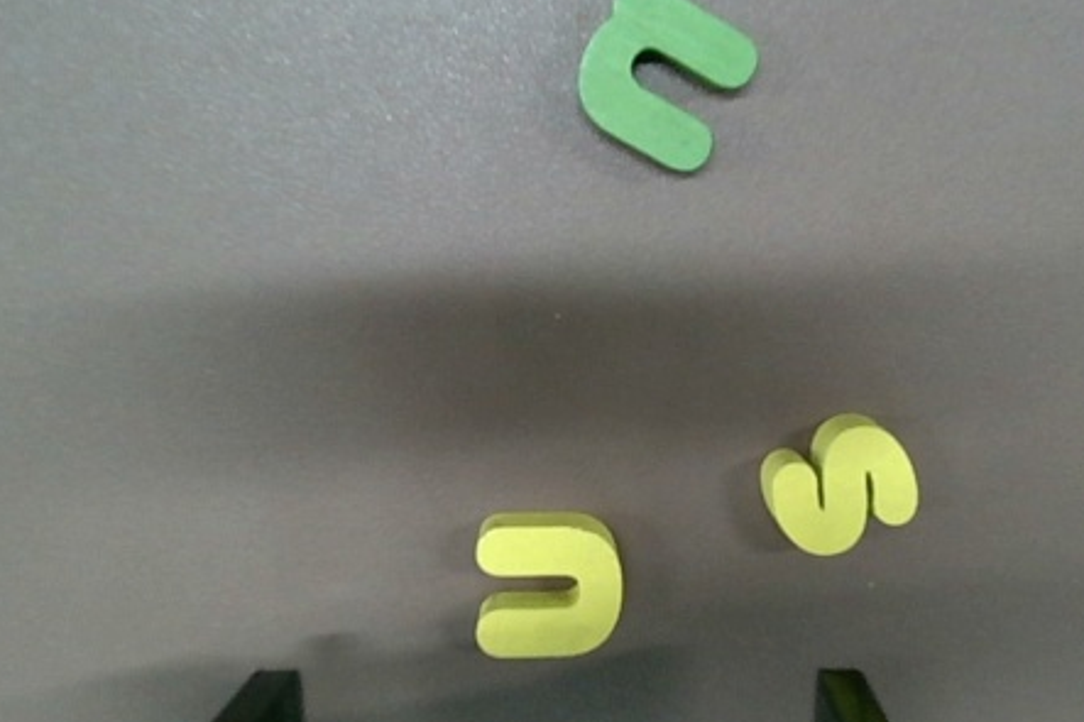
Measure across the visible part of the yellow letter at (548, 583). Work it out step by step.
Real span ~ 2.4 cm
Endpoints: (548, 512), (548, 657)
Span in pixels = 657 - 512 = 145 px
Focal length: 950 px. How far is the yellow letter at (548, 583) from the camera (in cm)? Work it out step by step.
Depth = focal length * real span / span in pixels = 950 * 2.4 / 145 = 15.7 cm
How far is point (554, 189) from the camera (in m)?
0.153
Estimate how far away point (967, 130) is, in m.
0.159
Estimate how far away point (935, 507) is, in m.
0.170
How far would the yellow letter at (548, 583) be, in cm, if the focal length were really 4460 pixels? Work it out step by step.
Depth = focal length * real span / span in pixels = 4460 * 2.4 / 145 = 73.8 cm
